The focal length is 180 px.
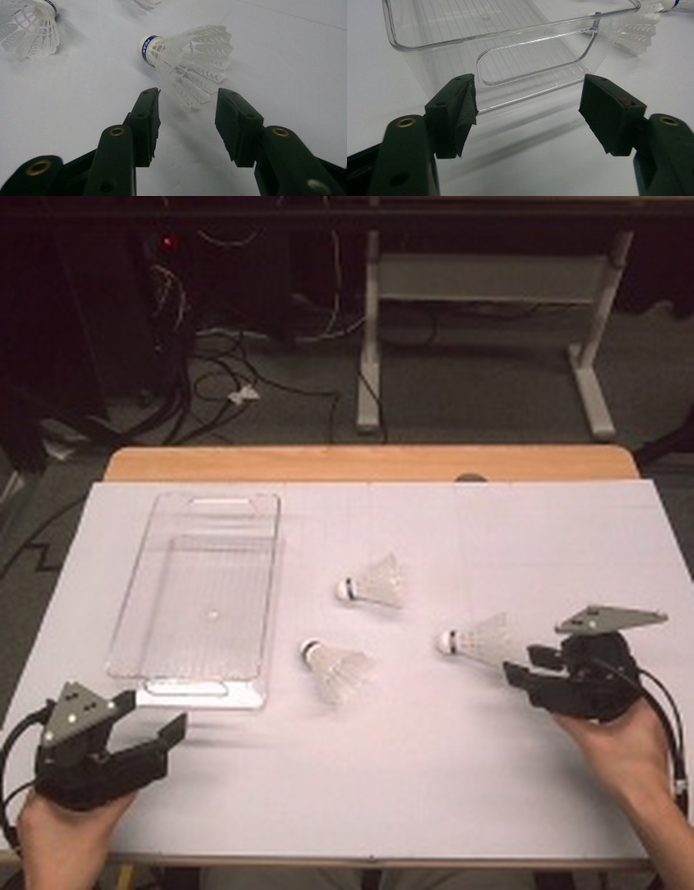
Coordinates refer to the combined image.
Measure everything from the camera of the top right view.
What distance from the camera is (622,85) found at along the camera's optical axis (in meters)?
0.19

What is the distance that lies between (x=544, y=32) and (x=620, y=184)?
0.411 ft

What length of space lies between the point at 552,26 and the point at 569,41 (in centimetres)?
12.9

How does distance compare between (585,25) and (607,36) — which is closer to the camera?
(585,25)

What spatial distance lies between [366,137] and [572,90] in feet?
0.59

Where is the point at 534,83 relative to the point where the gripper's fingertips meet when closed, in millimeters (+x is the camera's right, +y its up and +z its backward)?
(9, 10, -70)

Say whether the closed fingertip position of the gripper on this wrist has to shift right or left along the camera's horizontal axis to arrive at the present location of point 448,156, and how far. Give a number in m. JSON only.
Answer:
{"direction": "left", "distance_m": 0.037}

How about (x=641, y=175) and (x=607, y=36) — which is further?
(x=607, y=36)

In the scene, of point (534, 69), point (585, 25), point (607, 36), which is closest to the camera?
point (585, 25)

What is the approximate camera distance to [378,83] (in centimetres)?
16.1

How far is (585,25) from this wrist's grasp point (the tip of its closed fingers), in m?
0.06

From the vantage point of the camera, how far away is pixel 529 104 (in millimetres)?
165

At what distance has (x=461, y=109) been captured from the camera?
87 millimetres

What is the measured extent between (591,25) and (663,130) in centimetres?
7.9

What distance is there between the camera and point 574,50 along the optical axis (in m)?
0.21

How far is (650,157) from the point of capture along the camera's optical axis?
0.222 feet

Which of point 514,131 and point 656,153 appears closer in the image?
point 656,153

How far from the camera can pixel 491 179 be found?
127 millimetres

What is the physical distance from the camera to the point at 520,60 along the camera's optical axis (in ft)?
0.63

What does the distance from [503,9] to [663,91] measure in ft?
0.72

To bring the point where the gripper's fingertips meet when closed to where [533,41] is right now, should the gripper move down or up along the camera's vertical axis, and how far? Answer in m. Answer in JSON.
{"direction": "up", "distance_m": 0.029}

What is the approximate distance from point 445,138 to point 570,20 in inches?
3.73

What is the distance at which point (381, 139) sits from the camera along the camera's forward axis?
0.13 m

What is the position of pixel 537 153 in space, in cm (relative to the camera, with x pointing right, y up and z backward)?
(1.3, -4.4, -14.1)

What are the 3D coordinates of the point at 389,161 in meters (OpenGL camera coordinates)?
(-0.042, -0.020, -0.056)

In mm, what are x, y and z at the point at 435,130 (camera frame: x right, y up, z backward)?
(-36, -14, -74)

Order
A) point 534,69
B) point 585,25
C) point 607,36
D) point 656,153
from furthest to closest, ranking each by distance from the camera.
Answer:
point 534,69 → point 607,36 → point 585,25 → point 656,153
